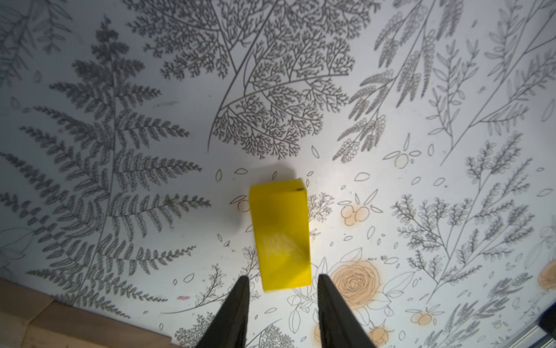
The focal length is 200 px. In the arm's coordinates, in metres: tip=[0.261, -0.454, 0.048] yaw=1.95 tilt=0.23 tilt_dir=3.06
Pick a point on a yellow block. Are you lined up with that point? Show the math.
Yellow block: pixel (282, 235)
Going straight down, the gripper lands at: (279, 272)
Offset right in the picture: about 0.001 m
Offset up in the picture: about 0.020 m
Picture right, in the arm's axes = (cos(yaw), sin(yaw)) = (cos(1.95), sin(1.95)) = (-0.370, 0.929)
Picture up, in the arm's axes = (-sin(yaw), cos(yaw)) = (-0.929, -0.370)
Move = offset right * picture right + offset up * picture up = 0.001 * (-0.370, 0.929) + 0.020 * (-0.929, -0.370) = (-0.019, -0.006) m
Target = tip + move = (0.261, -0.454) + (-0.019, -0.006) = (0.242, -0.460) m
Distance to move = sqrt((-0.019)^2 + (-0.006)^2) = 0.01992 m
Lined up (within 0.02 m)? 0.01992 < 0.02, so yes
